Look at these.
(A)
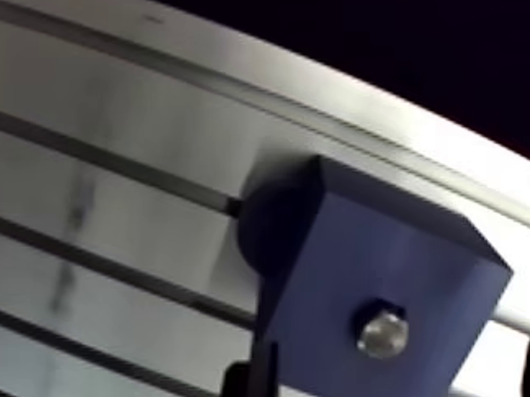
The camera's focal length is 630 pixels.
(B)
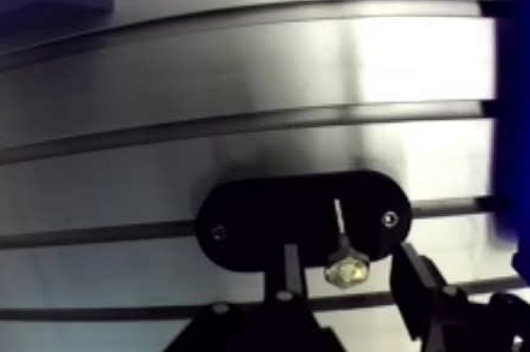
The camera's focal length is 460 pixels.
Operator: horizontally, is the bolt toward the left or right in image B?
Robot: right
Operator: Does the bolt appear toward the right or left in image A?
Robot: right
